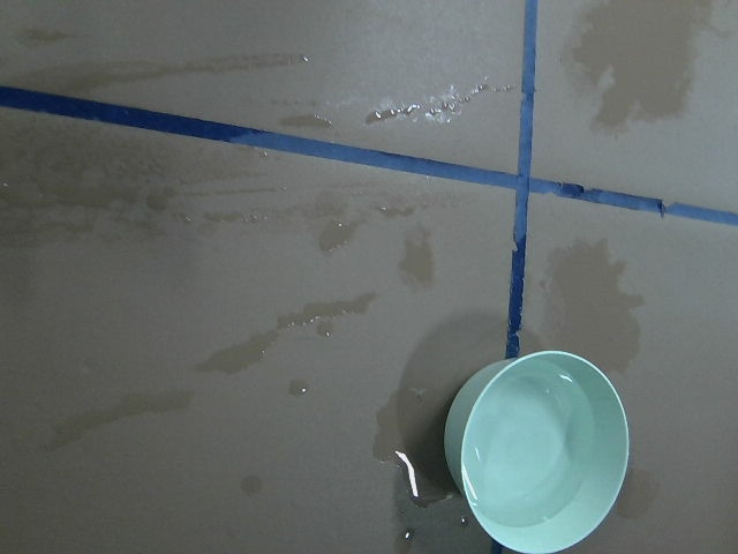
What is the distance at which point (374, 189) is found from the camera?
33.1 centimetres

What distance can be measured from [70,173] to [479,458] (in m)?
0.288

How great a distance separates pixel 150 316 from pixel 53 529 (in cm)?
11.7

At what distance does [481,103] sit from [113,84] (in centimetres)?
22.3

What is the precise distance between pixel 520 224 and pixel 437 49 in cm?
12.7

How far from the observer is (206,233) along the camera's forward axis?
0.298 m

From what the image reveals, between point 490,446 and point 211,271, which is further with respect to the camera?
point 490,446

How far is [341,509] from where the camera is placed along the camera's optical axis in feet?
1.057

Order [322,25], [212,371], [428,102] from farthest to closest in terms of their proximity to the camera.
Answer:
1. [428,102]
2. [322,25]
3. [212,371]

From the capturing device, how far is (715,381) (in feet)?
1.391

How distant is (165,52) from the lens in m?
0.291

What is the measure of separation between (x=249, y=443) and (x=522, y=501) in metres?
0.181

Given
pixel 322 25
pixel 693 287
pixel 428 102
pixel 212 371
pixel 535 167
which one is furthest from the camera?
pixel 693 287

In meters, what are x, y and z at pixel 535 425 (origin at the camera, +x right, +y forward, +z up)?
(0.110, 0.356, -0.096)

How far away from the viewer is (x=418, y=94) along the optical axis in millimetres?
341

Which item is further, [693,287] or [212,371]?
[693,287]

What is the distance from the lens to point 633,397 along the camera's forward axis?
396 mm

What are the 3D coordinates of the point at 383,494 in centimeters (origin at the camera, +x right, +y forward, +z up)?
(0.9, 33.1, -13.2)

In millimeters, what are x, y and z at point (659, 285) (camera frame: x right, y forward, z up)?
(219, 406, -4)

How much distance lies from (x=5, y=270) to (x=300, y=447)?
0.181m

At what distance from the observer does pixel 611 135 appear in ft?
1.288

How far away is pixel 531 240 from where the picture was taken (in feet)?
1.208
